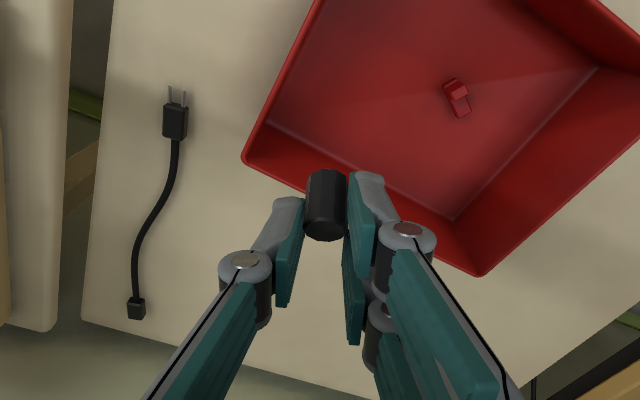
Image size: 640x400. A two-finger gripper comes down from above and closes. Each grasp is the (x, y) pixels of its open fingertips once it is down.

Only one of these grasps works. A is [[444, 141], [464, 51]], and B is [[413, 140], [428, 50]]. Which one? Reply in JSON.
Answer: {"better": "A", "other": "misses"}

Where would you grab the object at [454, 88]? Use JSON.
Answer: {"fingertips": [[417, 105], [491, 76]]}

